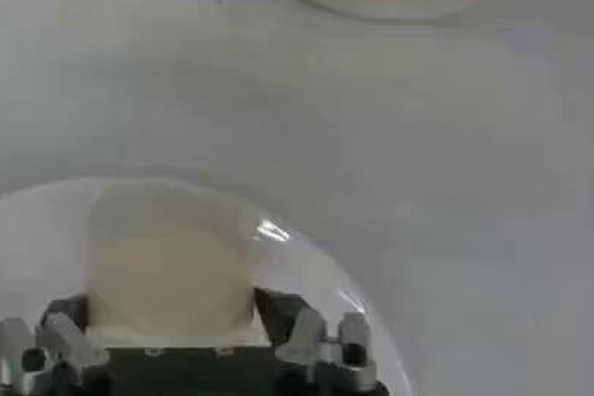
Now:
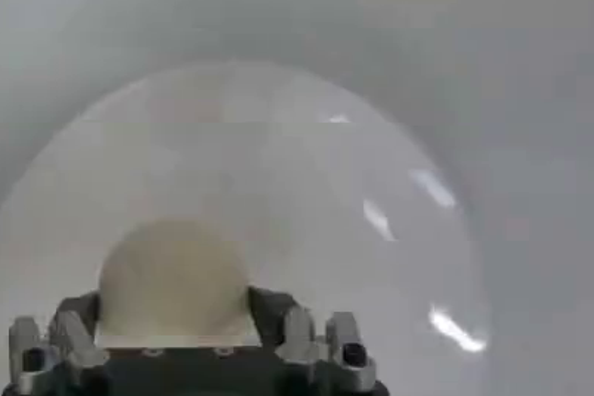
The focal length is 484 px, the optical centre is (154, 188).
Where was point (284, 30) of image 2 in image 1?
[184, 127]
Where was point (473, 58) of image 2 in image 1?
[409, 158]
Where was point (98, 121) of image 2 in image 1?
out of view
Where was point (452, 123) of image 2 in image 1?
[388, 236]
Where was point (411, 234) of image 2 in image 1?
hidden
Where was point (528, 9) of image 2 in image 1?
[466, 102]
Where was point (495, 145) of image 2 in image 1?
[437, 261]
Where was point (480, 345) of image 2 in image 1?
out of view
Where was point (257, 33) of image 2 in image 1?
[150, 131]
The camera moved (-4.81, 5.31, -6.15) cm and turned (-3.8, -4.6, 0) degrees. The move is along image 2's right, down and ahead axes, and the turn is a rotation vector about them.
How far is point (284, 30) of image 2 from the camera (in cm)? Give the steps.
In image 1: (184, 127)
Lens distortion: small
With the camera's turn undone = (184, 127) rotated by (3.8, 4.6, 0) degrees = (224, 93)
Shift in y = 93 - 30 = 63 px
Pixels from centre = 93 - 188 = -95 px
Depth = (focal length * move down - pixels from centre * move ahead) / shift = (484 * 5.31 - (-95) * (-6.15)) / 63 = (2570.04 - 584.25) / 63 = 1985.79 / 63 = 31.5 cm
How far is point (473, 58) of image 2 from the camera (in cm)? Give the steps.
In image 1: (409, 158)
Lens distortion: small
With the camera's turn undone = (409, 158) rotated by (3.8, 4.6, 0) degrees = (463, 123)
Shift in y = 123 - 58 = 65 px
Pixels from centre = 123 - 188 = -65 px
Depth = (focal length * move down - pixels from centre * move ahead) / shift = (484 * 5.31 - (-65) * (-6.15)) / 65 = (2570.04 - 399.75) / 65 = 2170.29 / 65 = 33.4 cm
